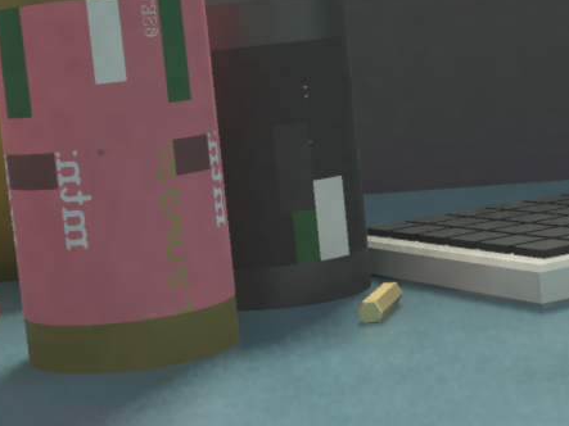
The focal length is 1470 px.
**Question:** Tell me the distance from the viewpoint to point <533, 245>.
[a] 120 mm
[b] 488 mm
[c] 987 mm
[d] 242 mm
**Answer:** b

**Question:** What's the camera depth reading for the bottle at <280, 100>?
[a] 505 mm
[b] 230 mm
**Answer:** a

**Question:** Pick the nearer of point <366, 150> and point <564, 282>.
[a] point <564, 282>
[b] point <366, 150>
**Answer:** a

